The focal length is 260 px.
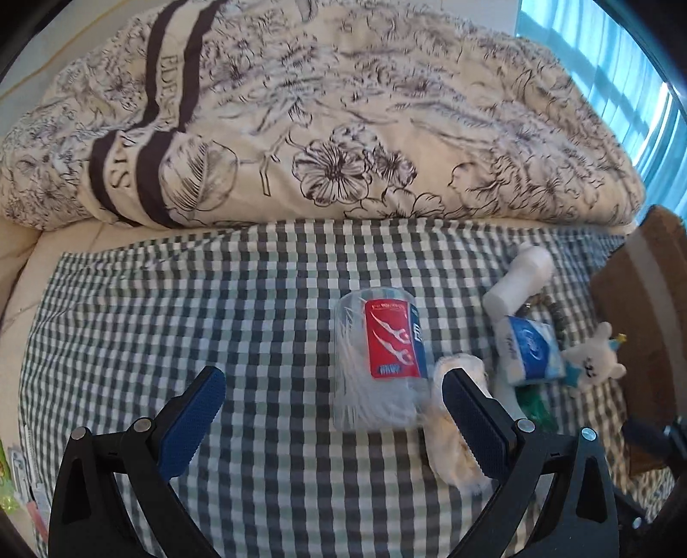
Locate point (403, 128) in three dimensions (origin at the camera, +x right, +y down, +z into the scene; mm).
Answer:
(74, -174, 232)

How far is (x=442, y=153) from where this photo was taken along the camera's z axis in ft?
0.741

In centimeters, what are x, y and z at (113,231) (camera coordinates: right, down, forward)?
(-32.1, -9.2, 27.9)

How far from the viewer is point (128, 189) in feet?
0.698

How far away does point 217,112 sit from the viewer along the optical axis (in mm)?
279

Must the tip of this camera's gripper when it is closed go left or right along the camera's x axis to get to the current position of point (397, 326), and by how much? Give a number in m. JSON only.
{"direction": "right", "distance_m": 0.038}

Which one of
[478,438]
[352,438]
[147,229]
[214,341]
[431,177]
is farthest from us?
[147,229]

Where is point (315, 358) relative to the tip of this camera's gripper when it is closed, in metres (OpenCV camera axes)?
(-0.013, 0.014, 0.068)

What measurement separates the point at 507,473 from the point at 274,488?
0.518ft

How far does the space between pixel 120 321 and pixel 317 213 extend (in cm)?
23.6

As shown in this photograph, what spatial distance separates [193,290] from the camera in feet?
0.756

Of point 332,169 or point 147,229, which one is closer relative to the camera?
point 332,169

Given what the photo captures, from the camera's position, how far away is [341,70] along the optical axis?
30.2 cm

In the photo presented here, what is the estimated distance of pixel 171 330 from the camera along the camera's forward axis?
210 mm

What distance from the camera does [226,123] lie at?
0.254m

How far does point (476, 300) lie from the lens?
220mm

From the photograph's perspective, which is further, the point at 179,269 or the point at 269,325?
the point at 179,269

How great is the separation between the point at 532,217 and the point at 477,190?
10.4cm

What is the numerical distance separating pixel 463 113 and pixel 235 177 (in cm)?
27.6

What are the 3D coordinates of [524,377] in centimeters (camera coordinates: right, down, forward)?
(12.9, 5.6, 13.8)

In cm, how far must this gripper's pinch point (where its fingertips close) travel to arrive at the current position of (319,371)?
6.7

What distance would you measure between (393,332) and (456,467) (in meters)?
0.102

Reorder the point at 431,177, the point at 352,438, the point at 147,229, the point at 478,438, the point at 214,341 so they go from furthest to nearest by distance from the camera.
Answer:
the point at 147,229 > the point at 431,177 > the point at 214,341 > the point at 352,438 > the point at 478,438

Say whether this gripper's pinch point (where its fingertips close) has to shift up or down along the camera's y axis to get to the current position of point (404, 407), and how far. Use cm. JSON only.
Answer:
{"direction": "down", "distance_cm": 3.0}

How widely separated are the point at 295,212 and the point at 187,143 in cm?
15.3

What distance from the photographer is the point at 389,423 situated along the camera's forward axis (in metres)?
0.139

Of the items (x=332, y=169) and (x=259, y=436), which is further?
(x=332, y=169)
